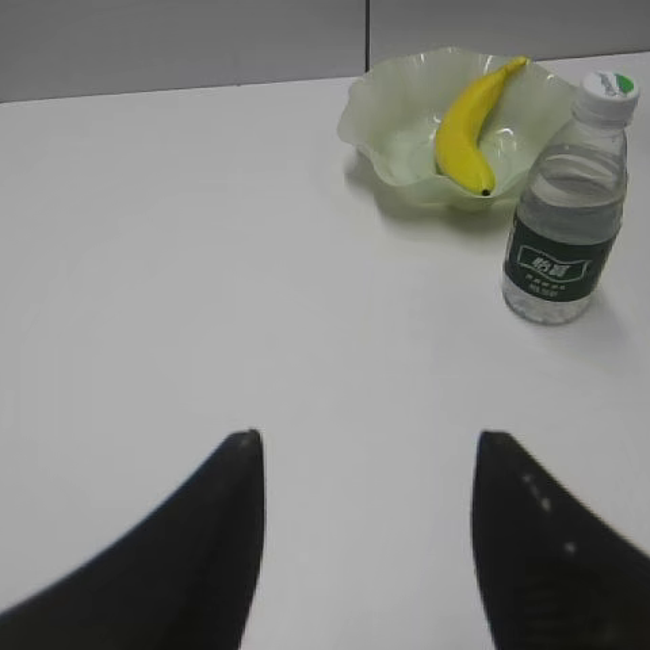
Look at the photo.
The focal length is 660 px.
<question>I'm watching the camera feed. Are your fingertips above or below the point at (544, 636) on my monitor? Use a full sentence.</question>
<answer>In the camera image, the fingertips are above the point at (544, 636).</answer>
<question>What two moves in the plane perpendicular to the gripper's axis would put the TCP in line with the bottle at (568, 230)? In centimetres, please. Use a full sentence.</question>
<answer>The sideways and vertical offset from the gripper's axis to the bottle at (568, 230) is 13 cm right and 3 cm down.</answer>
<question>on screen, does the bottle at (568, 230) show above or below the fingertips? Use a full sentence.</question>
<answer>The bottle at (568, 230) appears above the fingertips in the photo.</answer>
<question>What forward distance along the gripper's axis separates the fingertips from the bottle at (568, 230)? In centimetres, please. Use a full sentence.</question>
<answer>Projected onto the approach axis, the distance from the fingertips to the bottle at (568, 230) comes to 29 cm.</answer>
